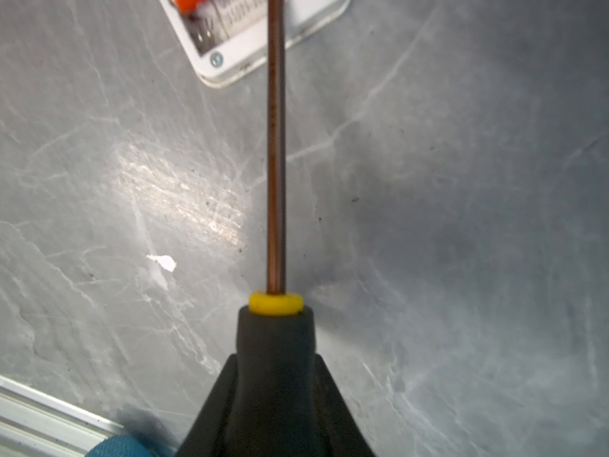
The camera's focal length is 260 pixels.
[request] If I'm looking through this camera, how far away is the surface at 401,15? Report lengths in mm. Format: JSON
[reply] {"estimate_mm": 84}
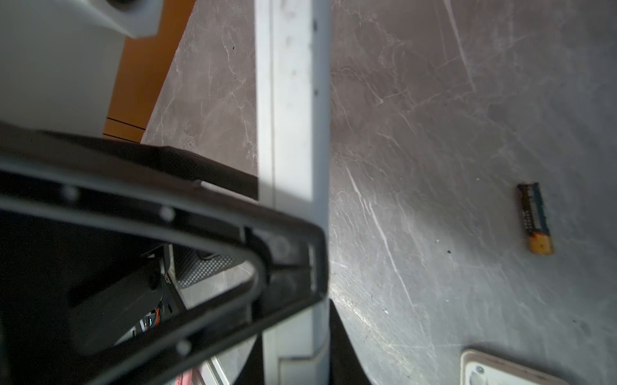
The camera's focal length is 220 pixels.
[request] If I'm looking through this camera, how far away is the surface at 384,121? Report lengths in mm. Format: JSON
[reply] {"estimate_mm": 203}
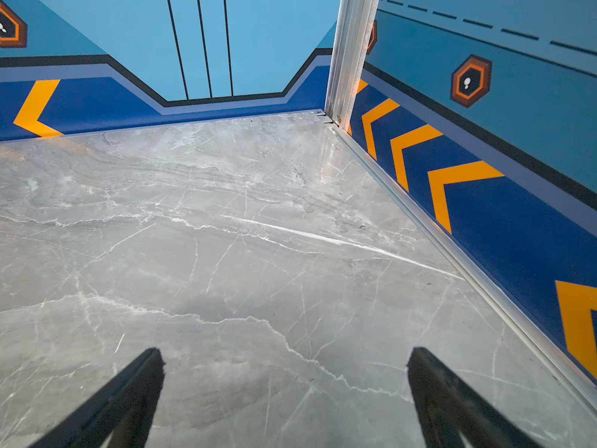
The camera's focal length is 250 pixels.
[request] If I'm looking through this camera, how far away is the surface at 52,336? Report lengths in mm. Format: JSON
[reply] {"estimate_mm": 164}
